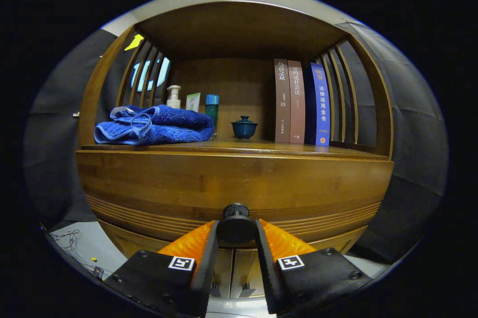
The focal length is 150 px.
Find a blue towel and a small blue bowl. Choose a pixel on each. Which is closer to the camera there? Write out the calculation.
Blue towel: pixel (154, 125), depth ≈ 15.4 cm
Small blue bowl: pixel (244, 126), depth ≈ 36.9 cm
Comparison: 15.4 < 36.9
Closer to the camera: blue towel
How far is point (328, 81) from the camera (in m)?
0.31
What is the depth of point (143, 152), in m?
0.14
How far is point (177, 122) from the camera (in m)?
0.20
